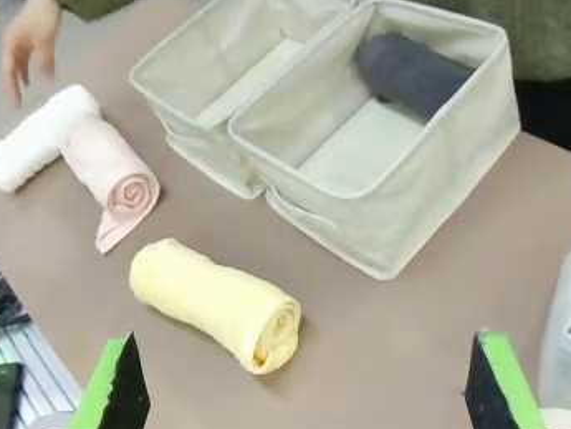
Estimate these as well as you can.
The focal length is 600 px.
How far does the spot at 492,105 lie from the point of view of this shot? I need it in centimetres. 63 cm.
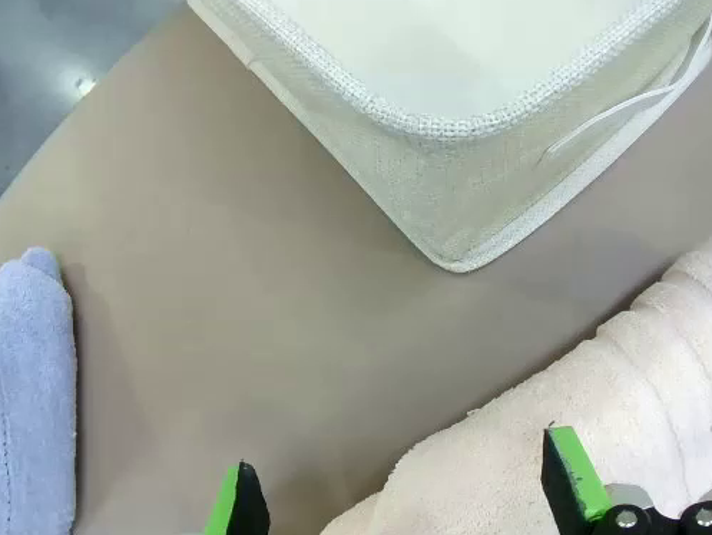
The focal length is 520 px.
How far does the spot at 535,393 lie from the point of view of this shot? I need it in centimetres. 17 cm.
